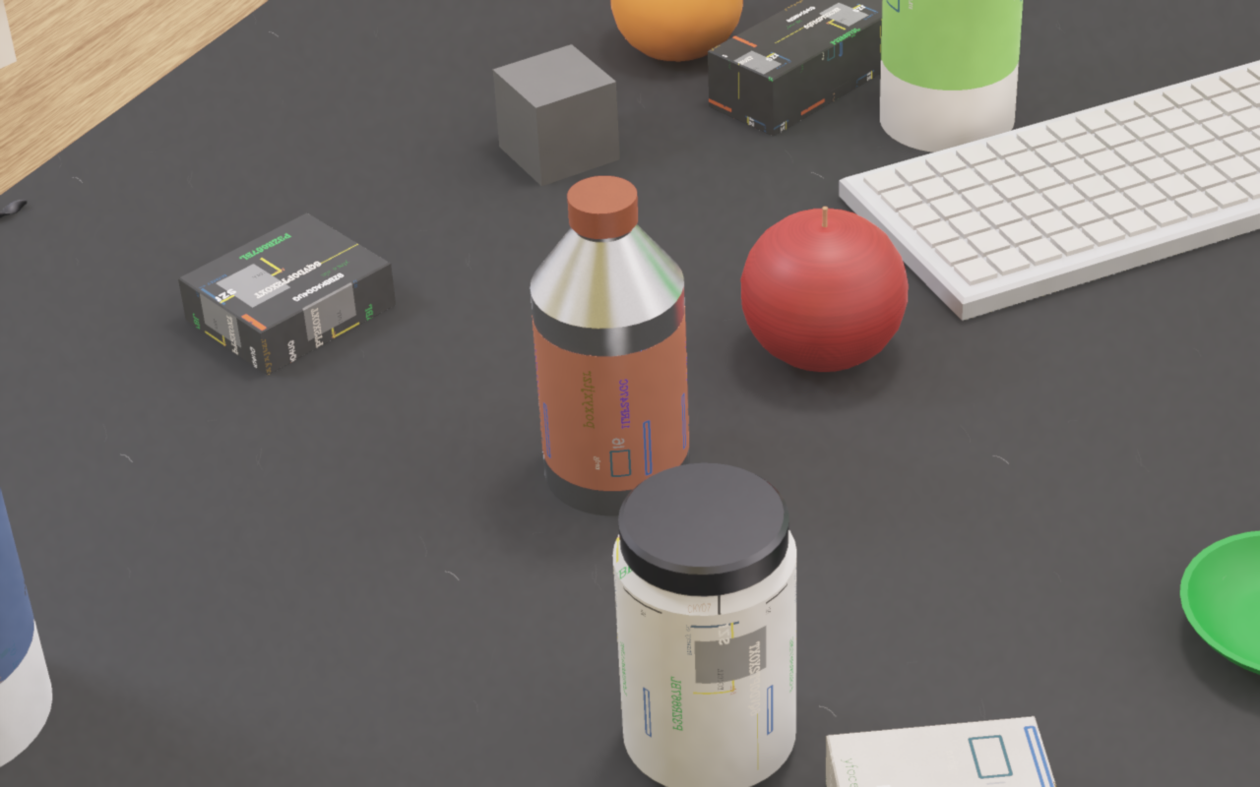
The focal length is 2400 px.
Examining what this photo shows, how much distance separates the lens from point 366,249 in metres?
1.231

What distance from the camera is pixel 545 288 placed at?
41.19 inches

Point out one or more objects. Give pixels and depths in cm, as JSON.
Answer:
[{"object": "block", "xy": [556, 114], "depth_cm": 130.2}, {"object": "bottle", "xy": [608, 352], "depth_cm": 104.1}]

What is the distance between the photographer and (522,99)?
1.305 metres

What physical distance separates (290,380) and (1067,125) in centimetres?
45.1

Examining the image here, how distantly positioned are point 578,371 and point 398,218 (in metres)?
0.285

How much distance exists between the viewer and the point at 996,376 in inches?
46.04

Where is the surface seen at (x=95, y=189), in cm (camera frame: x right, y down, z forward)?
(-29.8, -11.4, 133.9)

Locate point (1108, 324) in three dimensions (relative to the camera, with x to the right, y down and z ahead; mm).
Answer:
(239, -35, 1200)

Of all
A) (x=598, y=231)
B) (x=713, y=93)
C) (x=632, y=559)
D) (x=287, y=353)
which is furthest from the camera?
(x=713, y=93)

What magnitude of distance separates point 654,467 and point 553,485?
0.052m

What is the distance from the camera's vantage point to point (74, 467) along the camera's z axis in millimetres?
1141

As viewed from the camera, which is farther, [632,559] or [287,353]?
[287,353]

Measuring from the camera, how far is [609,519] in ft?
3.593

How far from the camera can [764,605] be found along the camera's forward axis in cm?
89.9

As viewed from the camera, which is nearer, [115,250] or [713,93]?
[115,250]

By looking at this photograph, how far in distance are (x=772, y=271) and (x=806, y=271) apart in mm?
18

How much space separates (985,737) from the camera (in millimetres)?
939
